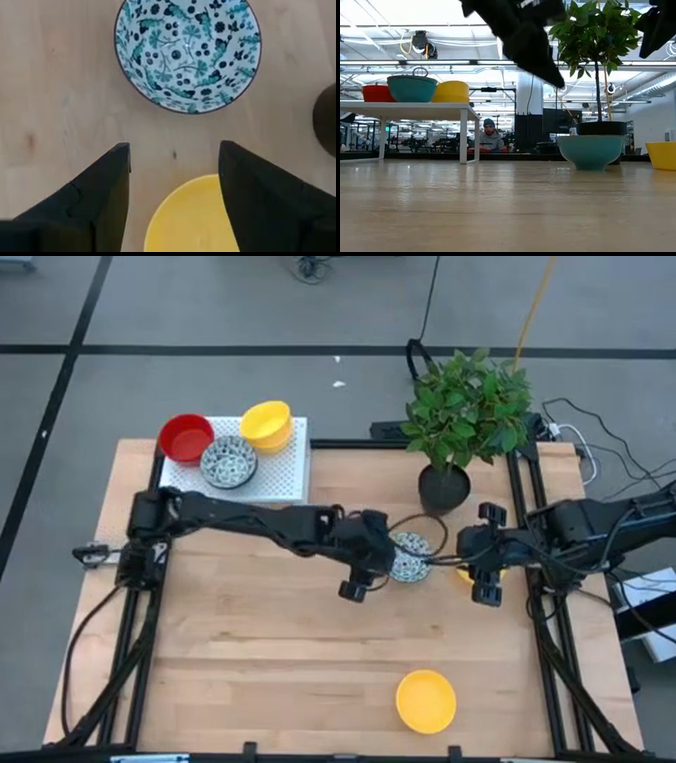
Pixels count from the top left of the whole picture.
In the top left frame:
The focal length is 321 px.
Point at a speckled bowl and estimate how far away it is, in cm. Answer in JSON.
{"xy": [188, 41], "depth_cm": 30.2}
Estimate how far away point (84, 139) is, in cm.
29.1
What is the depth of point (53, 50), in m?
0.300
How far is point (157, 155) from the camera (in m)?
0.294
